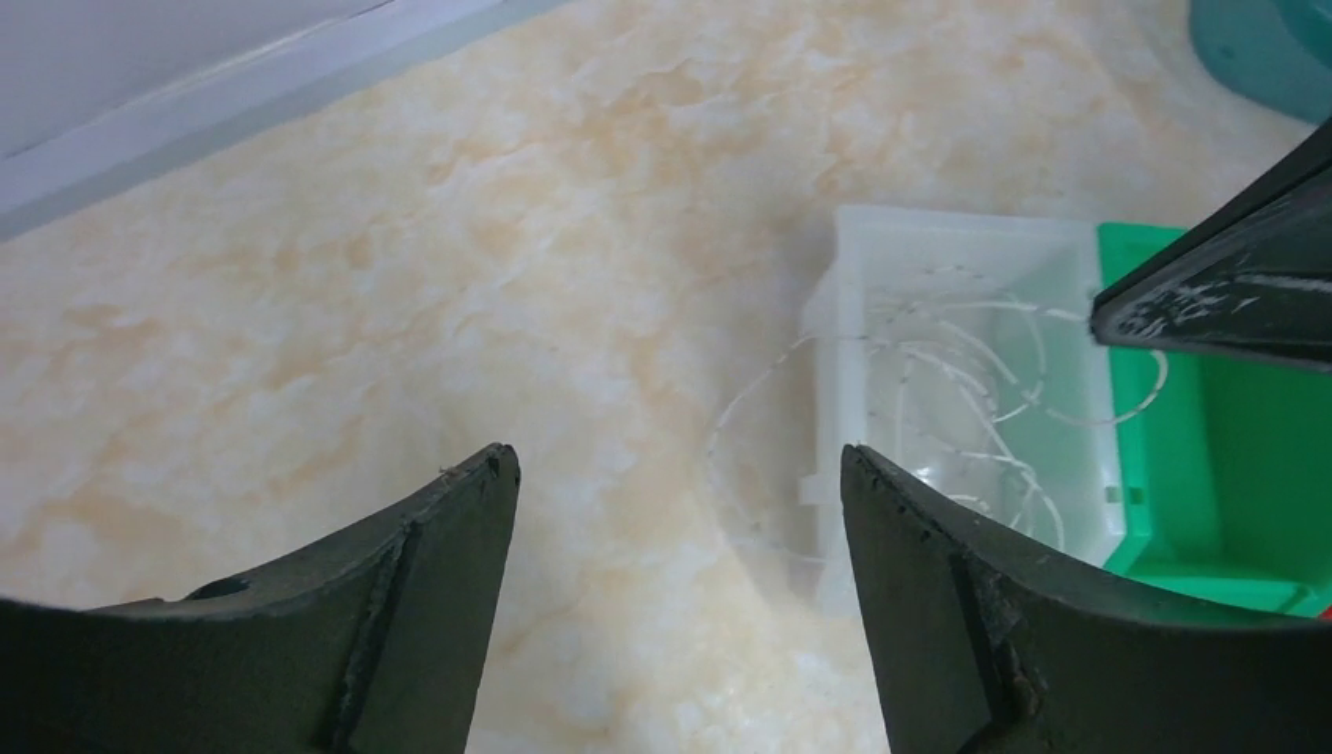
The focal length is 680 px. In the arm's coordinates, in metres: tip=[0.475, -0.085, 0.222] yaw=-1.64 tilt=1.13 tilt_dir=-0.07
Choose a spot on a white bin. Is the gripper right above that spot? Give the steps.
White bin: pixel (951, 259)
Going straight down, the gripper lands at: (674, 517)
Offset right in the image ≈ 0.132 m
Offset up in the image ≈ 0.119 m
Image right, in the arm's axes = (cos(yaw), sin(yaw)) = (cos(-1.64), sin(-1.64)) = (-0.069, -0.998)
Image up, in the arm's axes = (-sin(yaw), cos(yaw)) = (0.998, -0.069)
Move = offset right × image right + offset up × image up = 0.132 × (-0.069, -0.998) + 0.119 × (0.998, -0.069) = (0.110, -0.140) m
Target = tip + move = (0.475, -0.085) + (0.110, -0.140) = (0.585, -0.225) m
Distance to move = √(0.110² + (-0.140)²) = 0.178 m
Lined up (within 0.02 m)? 0.178 ≥ 0.02, so no
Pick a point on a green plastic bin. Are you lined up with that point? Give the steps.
Green plastic bin: pixel (1222, 448)
Going straight down, the gripper lands at: (674, 517)
Offset right in the image ≈ 0.298 m
Offset up in the image ≈ 0.039 m
Image right, in the arm's axes = (cos(yaw), sin(yaw)) = (cos(-1.64), sin(-1.64)) = (-0.069, -0.998)
Image up, in the arm's axes = (-sin(yaw), cos(yaw)) = (0.998, -0.069)
Move = offset right × image right + offset up × image up = 0.298 × (-0.069, -0.998) + 0.039 × (0.998, -0.069) = (0.018, -0.300) m
Target = tip + move = (0.475, -0.085) + (0.018, -0.300) = (0.493, -0.385) m
Distance to move = √(0.018² + (-0.300)²) = 0.301 m
Lined up (within 0.02 m)? 0.301 ≥ 0.02, so no
